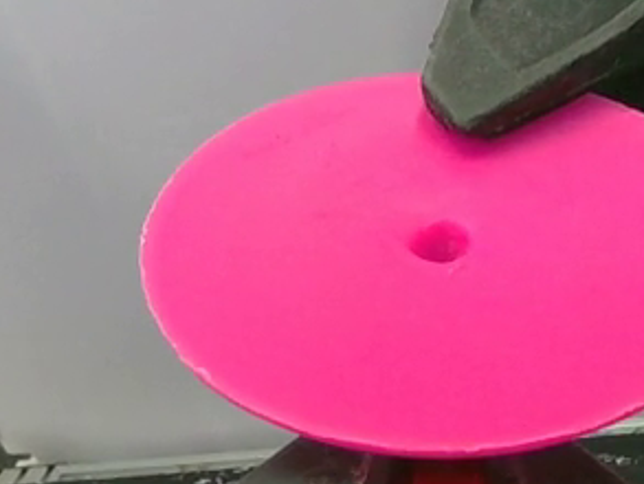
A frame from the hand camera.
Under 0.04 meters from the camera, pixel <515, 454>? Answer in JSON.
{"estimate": false}
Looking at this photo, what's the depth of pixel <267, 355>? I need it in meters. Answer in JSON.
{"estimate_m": 0.092}
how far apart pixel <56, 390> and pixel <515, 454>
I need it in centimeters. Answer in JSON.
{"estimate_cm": 83.2}
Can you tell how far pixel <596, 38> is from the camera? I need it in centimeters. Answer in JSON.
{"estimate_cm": 12.5}
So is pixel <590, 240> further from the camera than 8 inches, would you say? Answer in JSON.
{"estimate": false}
